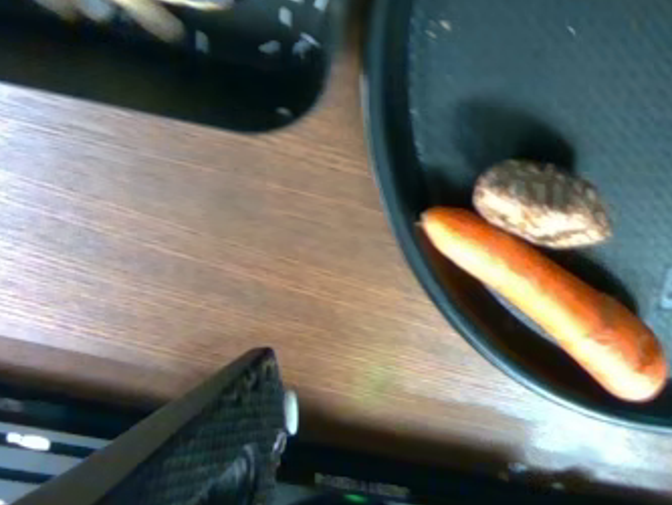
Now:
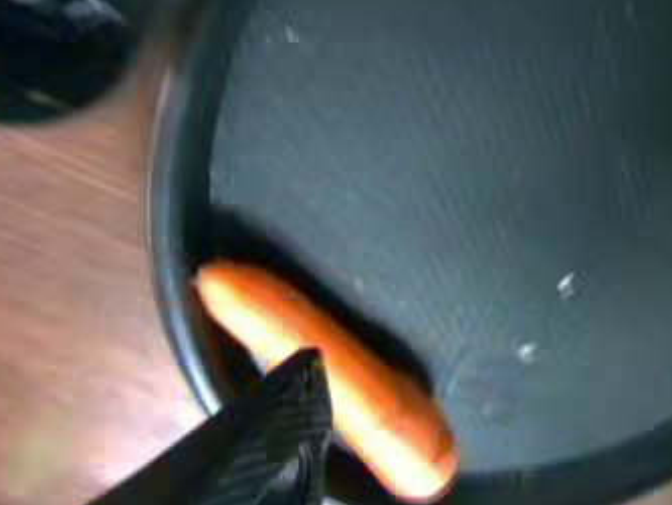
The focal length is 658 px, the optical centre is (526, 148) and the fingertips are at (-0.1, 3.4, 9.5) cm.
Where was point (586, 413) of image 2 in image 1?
out of view
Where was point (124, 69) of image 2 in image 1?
[326, 79]
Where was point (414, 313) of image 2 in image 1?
[614, 237]
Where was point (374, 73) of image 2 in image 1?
[519, 39]
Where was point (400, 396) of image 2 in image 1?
[600, 313]
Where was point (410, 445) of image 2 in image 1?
[617, 353]
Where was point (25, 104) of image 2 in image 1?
[275, 116]
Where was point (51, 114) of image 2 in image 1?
[291, 119]
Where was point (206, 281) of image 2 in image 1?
[427, 223]
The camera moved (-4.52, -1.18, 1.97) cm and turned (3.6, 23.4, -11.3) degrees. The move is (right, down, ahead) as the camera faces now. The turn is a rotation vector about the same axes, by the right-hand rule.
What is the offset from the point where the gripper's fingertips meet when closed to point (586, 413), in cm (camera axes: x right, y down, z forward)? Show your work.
Same point in image 1: out of view, so can't triangulate
Depth by eye ≈ 32.4 cm
Right of the camera = (x - centre x) × depth / focal length = (586 - 526) × 32.4 / 658 = 3.0 cm
Down from the camera = (y - centre y) × depth / focal length = (413 - 148) × 32.4 / 658 = 13.0 cm
Offset = (right, down, depth) - fingertips = (3.0, 13.0, 32.4) - (-0.1, 3.4, 9.5) = (3.1, 9.6, 22.9) cm
Is that point where the fingertips would close? no
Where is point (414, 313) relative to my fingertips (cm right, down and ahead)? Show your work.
Same point in image 1: (614, 237)
Lens distortion: small
Without the rotation = (614, 237) rotated by (-3.6, -23.4, 11.3) degrees = (316, 273)
Parallax in x = 316 - 414 = -98 px
Pixels from centre = 316 - 526 = -210 px
Depth = (focal length × move right - pixels from centre × move ahead) / parallax = (658 × (-4.52) - (-210) × 1.97) / (-98) = (-2974.16 - (-413.7)) / (-98) = -2560.46 / (-98) = 26.1 cm
Right of the camera = (x - centre x) × depth / focal length = (414 - 526) × 26.1 / 658 = -4.4 cm
Down from the camera = (y - centre y) × depth / focal length = (313 - 148) × 26.1 / 658 = 6.5 cm
Offset = (right, down, depth) - fingertips = (-4.4, 6.5, 26.1) - (-0.1, 3.4, 9.5) = (-4.3, 3.1, 16.6) cm
Is that point where the fingertips would close? no
